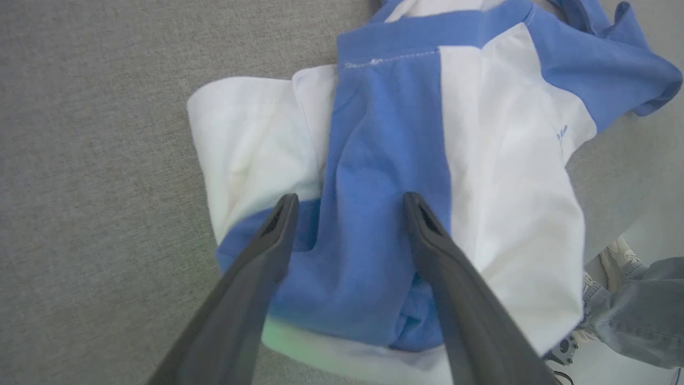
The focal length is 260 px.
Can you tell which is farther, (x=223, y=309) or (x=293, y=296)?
(x=293, y=296)

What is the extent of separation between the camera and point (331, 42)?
6.32 inches

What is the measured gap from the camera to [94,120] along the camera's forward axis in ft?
0.407

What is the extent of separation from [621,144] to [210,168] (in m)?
0.378

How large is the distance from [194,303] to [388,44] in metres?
0.157

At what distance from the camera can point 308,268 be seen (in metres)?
0.100

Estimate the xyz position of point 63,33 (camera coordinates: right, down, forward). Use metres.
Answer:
(-0.143, -0.082, 0.122)

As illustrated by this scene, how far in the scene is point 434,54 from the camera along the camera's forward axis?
0.347 ft

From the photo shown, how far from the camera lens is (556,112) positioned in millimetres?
192

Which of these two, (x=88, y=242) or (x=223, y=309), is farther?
(x=88, y=242)

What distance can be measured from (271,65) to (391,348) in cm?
15.4

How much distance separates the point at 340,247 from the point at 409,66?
0.261 ft

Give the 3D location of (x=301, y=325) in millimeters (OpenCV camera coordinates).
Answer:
(-15, 50, 100)

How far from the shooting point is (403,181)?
4.23 inches

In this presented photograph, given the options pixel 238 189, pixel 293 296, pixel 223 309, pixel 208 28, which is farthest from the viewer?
pixel 208 28

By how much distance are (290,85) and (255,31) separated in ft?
0.159

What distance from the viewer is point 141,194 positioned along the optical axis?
0.422 ft

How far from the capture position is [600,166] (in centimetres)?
24.3

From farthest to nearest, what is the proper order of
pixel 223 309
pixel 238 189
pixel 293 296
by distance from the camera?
pixel 238 189
pixel 293 296
pixel 223 309

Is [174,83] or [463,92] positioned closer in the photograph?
[463,92]

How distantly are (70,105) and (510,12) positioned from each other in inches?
10.30

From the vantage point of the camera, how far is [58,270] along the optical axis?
0.387ft

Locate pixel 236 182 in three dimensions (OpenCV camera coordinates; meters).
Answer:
(-0.048, -0.005, 0.120)
